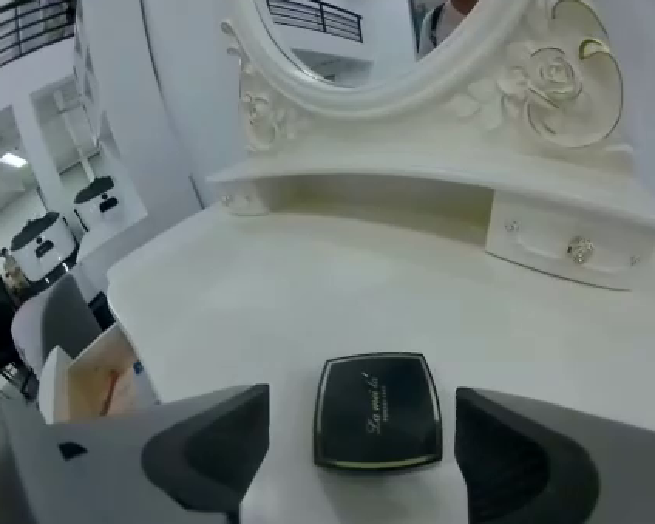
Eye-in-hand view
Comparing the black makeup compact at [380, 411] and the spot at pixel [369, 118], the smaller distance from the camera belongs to the black makeup compact at [380, 411].
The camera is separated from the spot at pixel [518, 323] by 5.6 in.
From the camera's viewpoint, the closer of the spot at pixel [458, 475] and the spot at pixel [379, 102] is the spot at pixel [458, 475].
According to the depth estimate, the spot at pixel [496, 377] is 4.6 in from the camera.
